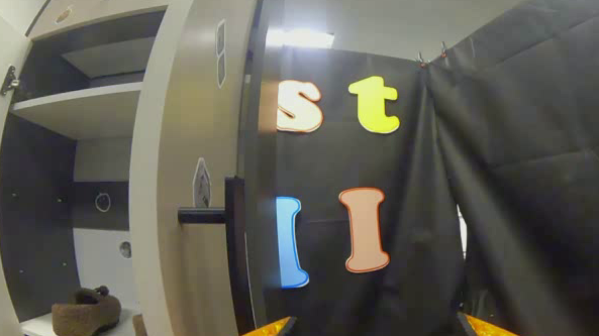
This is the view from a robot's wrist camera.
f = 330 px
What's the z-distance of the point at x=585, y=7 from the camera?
~50.6 centimetres
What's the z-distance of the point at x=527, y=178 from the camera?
~69.6 centimetres
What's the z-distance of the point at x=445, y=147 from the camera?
~105.3 centimetres
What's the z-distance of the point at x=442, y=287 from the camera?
~92.6 centimetres
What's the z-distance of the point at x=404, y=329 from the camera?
~93.6 centimetres
